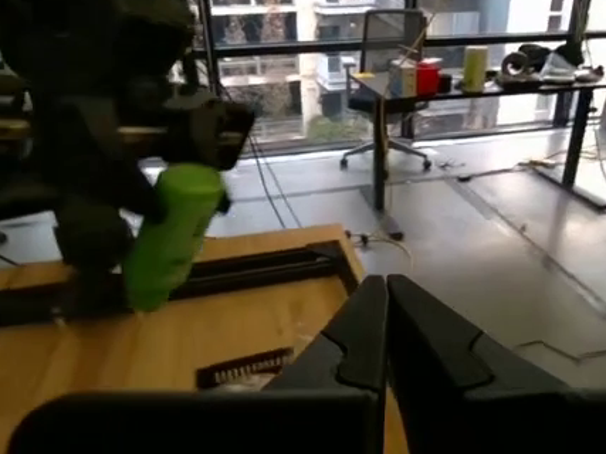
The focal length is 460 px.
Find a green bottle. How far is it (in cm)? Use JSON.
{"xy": [189, 183], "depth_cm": 25.5}
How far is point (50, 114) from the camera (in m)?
0.25
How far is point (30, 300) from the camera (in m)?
0.68
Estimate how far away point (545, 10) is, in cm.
386.3
